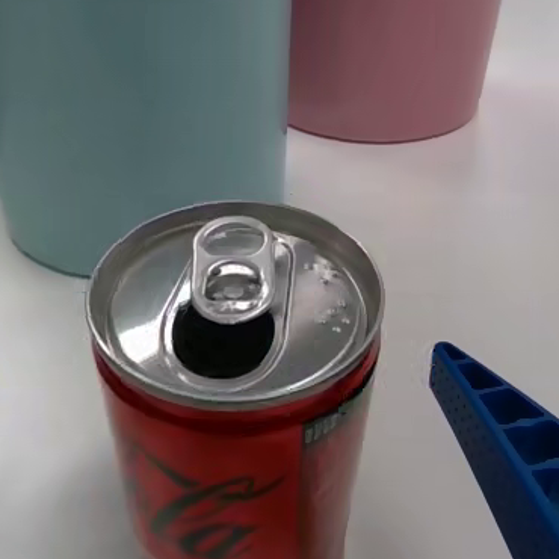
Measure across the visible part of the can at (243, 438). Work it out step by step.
Actual size ≈ 4.4 cm
Opposite edges: (115, 438), (361, 438)
Apparent size = 361 − 115 = 246 px
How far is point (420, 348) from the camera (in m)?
0.23
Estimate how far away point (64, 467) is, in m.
0.19
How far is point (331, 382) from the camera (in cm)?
9.1
